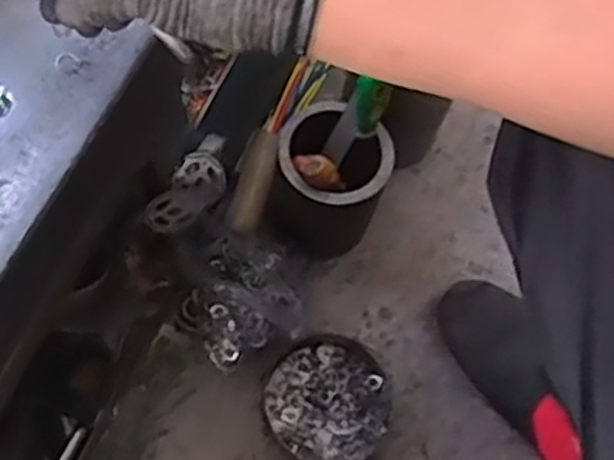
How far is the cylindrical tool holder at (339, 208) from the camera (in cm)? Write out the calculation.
Opposite edges: (379, 126), (315, 259)
Real size ≈ 15.4 cm
Apparent size = √((379 - 315)² + (259 - 126)²) = 148 px
Focal length ≈ 840 px
Depth = focal length × real size / apparent size = 840 × 15.4 / 148 = 87.4 cm
